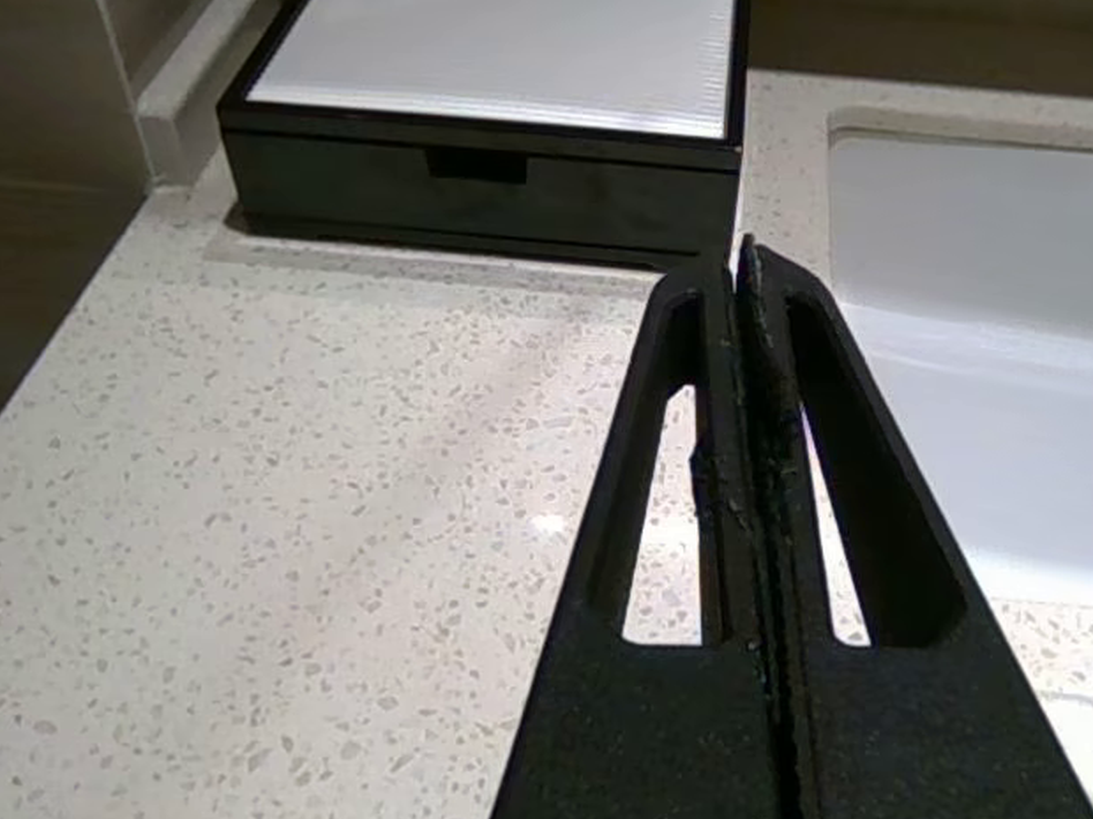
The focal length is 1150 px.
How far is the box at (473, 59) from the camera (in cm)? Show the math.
Actual size ≈ 21.1 cm
Endpoints: (262, 41), (744, 84)
Size in pixels = √((744 - 262)² + (84 - 41)²) = 484 px
Depth = focal length · actual size / size in pixels = 1150 · 21.1 / 484 = 50.1 cm
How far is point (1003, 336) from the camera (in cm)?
66.7
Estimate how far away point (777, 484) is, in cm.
9.9
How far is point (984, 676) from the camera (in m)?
0.080
